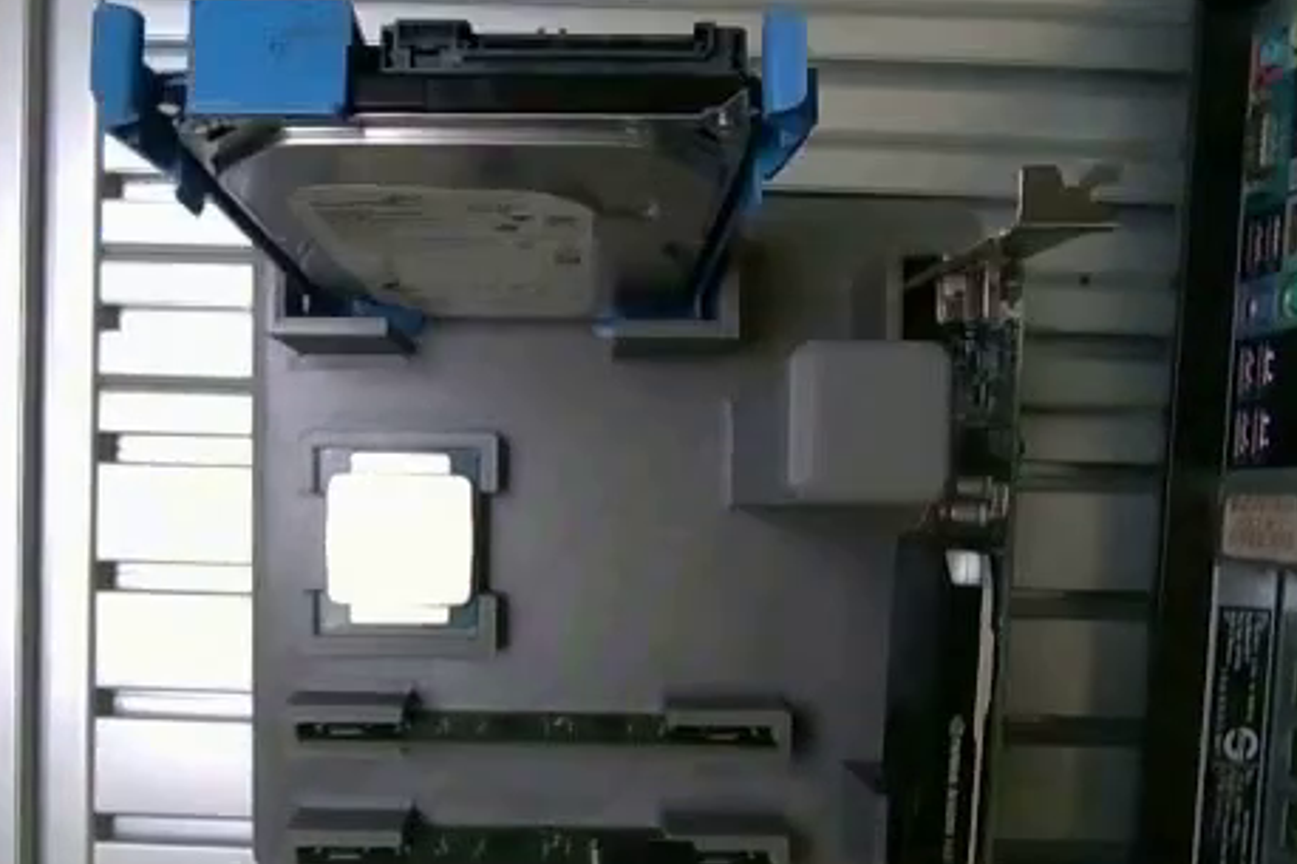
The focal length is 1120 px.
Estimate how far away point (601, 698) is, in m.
0.34
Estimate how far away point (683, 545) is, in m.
0.33
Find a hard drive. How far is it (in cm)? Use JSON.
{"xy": [440, 168], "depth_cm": 20.1}
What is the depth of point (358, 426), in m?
0.33
